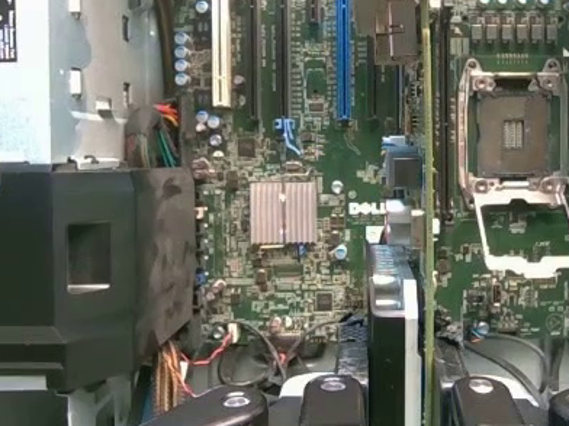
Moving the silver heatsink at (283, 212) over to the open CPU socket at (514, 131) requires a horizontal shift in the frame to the right.
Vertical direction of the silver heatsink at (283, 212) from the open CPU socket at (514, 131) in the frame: down
